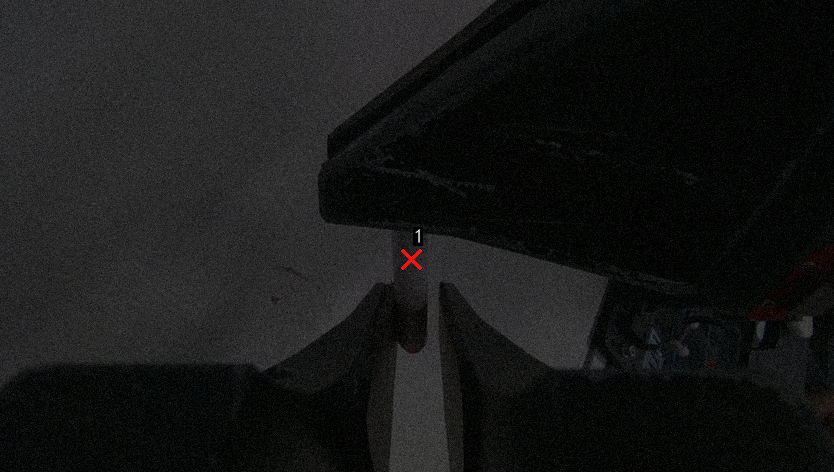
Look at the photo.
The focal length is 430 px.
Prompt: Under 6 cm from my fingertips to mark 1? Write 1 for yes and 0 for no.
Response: 1

